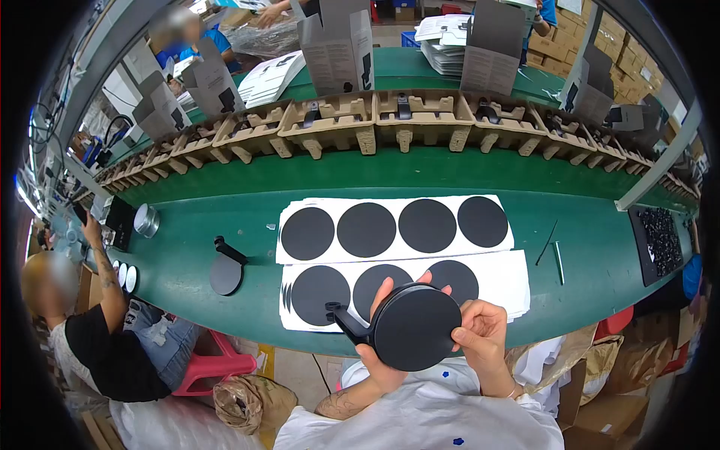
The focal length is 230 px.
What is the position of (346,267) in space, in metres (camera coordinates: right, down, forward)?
(-0.032, 0.066, 0.352)

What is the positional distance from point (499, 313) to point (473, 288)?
0.092 m

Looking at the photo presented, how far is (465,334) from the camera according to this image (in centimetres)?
21.5

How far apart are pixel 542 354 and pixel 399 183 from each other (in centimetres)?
77.8

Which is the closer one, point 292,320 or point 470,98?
point 292,320

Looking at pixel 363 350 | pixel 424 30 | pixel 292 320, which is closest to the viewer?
pixel 363 350

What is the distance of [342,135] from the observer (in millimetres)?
518

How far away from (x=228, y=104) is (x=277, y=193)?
416 millimetres

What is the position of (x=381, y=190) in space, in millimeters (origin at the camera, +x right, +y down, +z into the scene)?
(29, -75, 498)

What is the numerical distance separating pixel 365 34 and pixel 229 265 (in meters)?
0.674

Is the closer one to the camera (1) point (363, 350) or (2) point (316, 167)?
(1) point (363, 350)

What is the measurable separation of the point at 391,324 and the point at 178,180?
2.882 ft

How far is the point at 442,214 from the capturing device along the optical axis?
0.367 metres

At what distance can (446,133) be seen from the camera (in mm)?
497

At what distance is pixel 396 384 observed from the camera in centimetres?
22.0

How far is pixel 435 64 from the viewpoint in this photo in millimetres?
688

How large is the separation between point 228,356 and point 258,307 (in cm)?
80.9

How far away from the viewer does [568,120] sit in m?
0.435

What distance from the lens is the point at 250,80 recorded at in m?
0.757

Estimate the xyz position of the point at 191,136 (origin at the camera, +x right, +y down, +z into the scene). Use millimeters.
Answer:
(-594, -297, 560)

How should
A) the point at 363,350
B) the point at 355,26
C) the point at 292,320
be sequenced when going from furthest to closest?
the point at 355,26, the point at 292,320, the point at 363,350

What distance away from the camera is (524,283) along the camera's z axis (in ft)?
1.028

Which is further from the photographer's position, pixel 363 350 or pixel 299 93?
pixel 299 93
